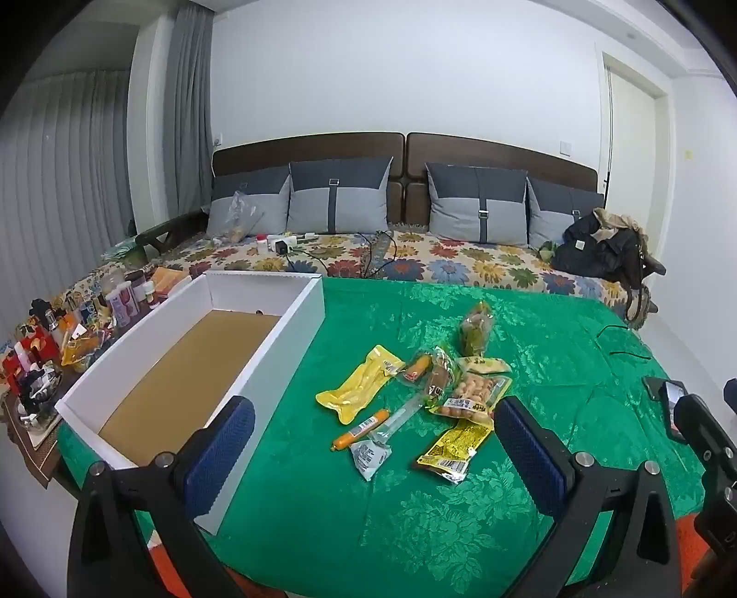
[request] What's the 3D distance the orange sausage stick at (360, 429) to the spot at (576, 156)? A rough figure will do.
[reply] ~201 centimetres
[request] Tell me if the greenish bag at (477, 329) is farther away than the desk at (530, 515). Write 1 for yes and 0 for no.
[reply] 1
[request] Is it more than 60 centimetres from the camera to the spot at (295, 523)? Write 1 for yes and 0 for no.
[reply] 0
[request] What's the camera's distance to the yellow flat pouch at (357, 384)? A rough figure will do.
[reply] ~42 centimetres
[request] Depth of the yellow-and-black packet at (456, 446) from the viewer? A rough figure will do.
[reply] ~32 centimetres
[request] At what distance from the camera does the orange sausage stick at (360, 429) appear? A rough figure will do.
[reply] ~35 centimetres
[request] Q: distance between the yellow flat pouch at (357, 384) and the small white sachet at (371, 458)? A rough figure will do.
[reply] ~13 centimetres
